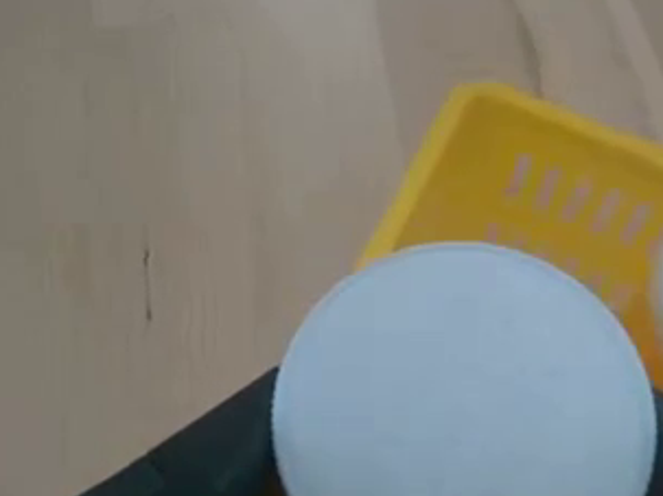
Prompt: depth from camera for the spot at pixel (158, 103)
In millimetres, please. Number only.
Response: 219

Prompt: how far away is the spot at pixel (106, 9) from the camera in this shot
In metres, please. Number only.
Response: 0.239

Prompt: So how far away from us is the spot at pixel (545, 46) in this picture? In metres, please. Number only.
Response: 0.240

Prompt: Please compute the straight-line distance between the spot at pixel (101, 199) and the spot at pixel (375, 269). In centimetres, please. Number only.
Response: 13.0

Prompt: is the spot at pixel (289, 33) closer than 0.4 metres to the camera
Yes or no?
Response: Yes

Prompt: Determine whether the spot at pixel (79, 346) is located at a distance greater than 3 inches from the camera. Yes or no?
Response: Yes

